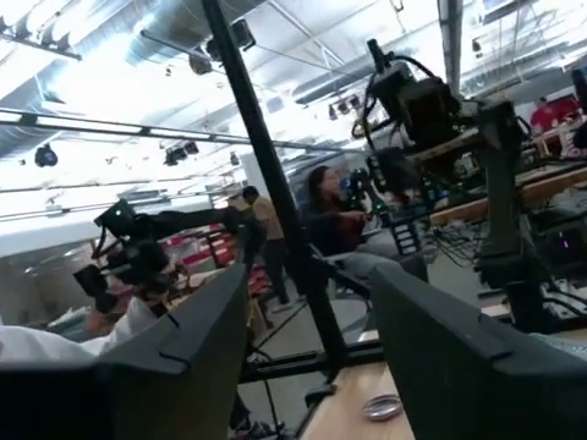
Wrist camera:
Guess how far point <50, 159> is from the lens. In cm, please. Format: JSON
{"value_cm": 472.7}
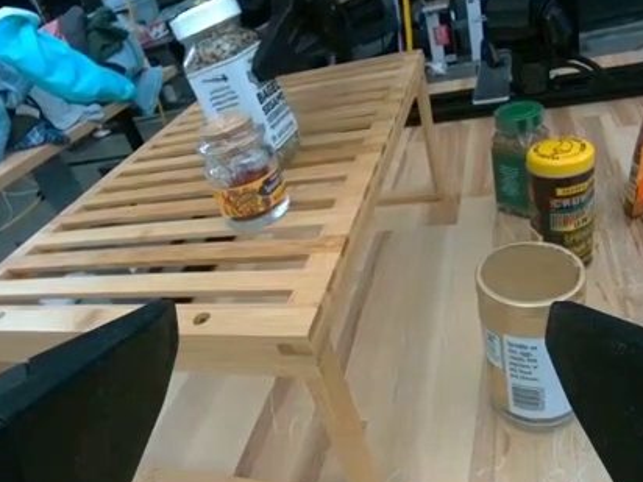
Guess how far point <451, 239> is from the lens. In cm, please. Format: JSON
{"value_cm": 56.0}
